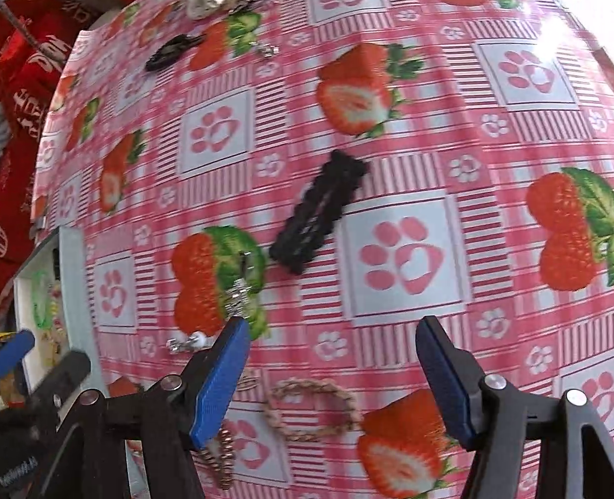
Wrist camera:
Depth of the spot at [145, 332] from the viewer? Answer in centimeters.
22.8
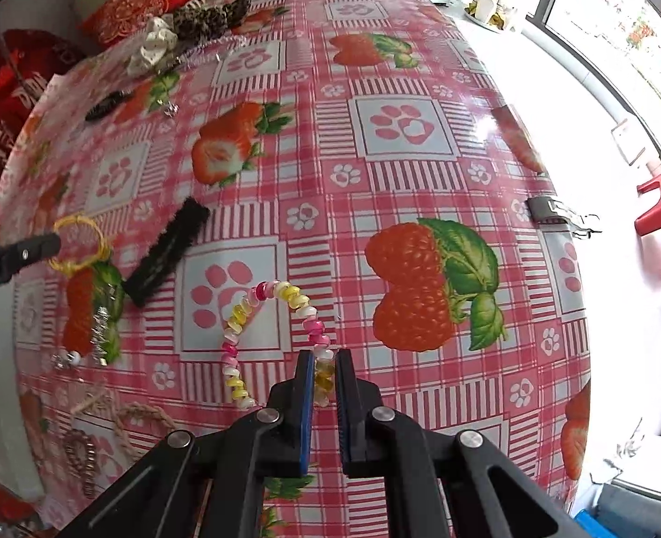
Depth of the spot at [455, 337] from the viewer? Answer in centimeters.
15.4
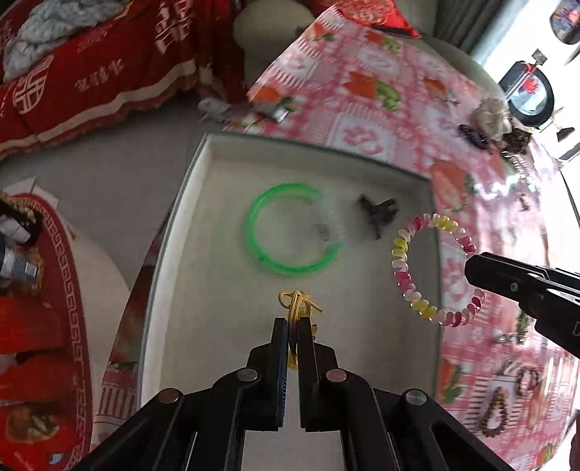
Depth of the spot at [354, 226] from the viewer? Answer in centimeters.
21.4
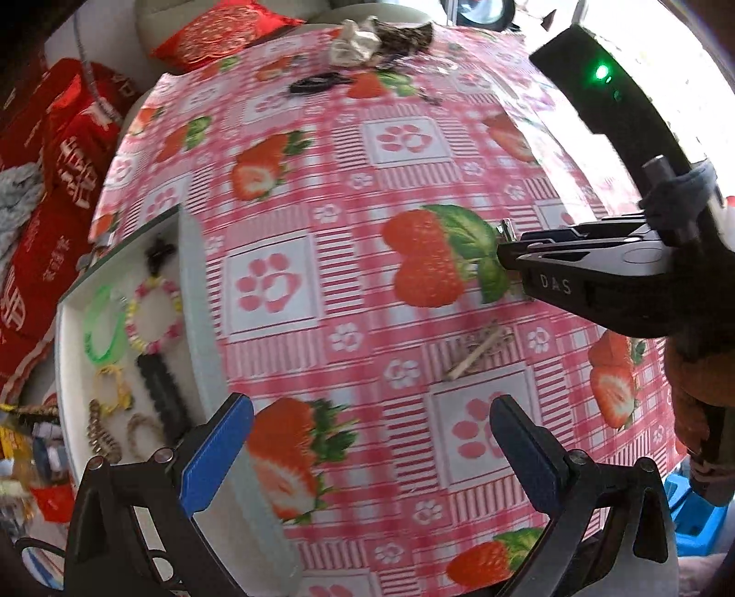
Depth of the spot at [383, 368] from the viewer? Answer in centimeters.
17.2
